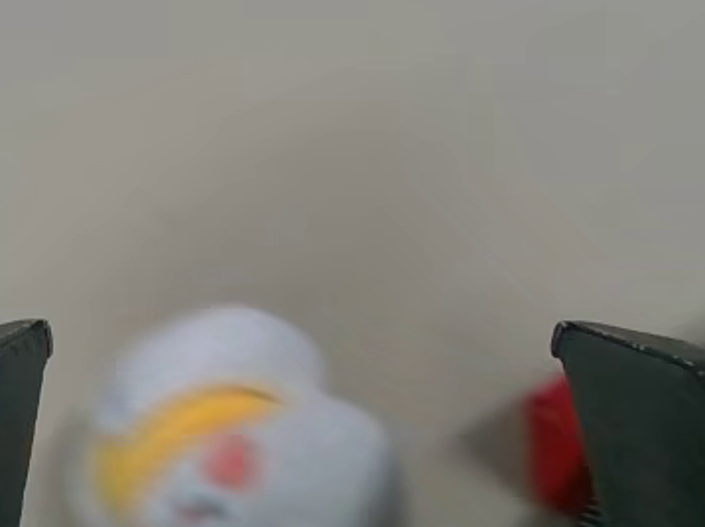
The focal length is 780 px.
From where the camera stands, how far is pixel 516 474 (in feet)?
0.52

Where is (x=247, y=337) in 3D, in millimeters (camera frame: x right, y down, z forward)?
(-25, 18, 180)

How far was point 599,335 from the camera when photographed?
0.10 m

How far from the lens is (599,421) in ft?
0.32

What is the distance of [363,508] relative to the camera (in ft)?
0.51

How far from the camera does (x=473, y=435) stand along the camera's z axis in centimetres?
16.4

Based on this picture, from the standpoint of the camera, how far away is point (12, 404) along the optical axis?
0.272 feet

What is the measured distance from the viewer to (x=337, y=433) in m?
0.16

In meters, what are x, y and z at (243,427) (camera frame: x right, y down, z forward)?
(-0.023, 0.034, 0.159)

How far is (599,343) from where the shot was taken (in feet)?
0.33

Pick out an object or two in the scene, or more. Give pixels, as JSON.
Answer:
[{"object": "small white charm", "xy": [237, 486]}]
